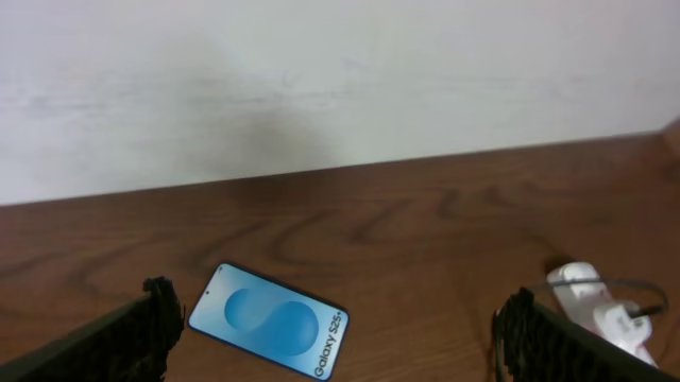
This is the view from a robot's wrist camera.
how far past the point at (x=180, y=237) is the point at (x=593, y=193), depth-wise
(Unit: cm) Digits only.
19.4

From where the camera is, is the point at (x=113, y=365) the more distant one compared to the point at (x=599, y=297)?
No

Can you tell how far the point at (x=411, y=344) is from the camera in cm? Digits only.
39.5

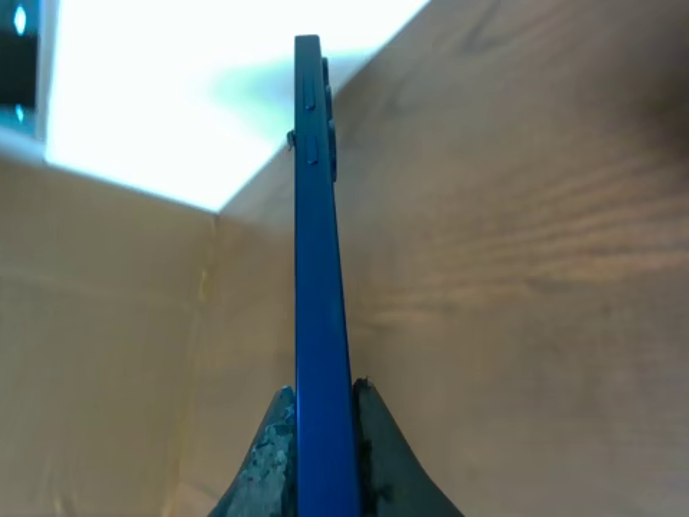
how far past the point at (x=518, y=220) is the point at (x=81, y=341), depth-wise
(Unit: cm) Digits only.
46.0

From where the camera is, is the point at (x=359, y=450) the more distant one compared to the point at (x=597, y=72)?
No

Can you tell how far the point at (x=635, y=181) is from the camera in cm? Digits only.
27.8

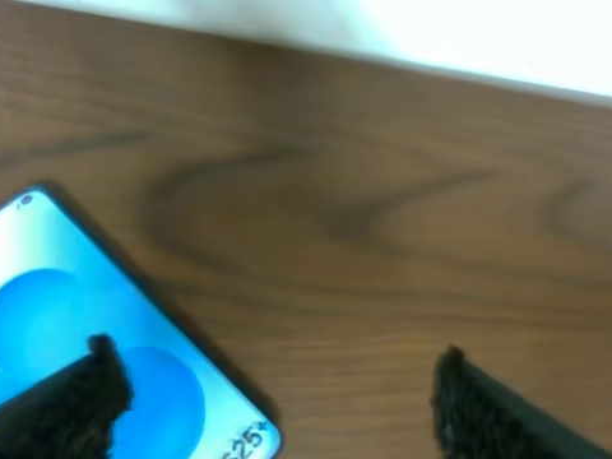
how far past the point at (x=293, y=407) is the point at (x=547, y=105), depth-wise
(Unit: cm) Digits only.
10.0

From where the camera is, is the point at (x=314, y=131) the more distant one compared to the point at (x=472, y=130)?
No

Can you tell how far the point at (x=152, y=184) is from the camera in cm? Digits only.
19.9

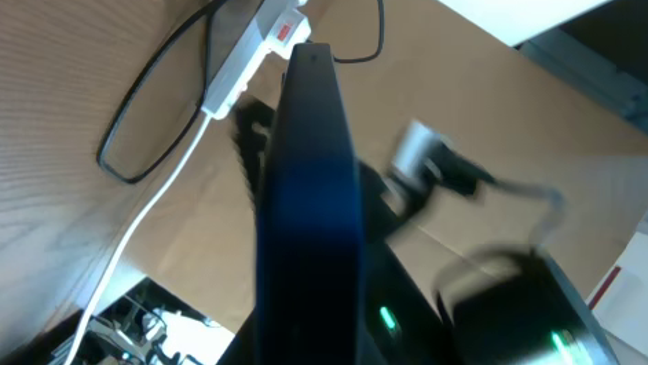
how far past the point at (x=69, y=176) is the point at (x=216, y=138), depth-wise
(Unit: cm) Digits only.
41.4

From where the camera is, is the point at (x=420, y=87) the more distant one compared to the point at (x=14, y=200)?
Yes

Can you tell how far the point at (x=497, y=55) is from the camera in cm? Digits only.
92.7

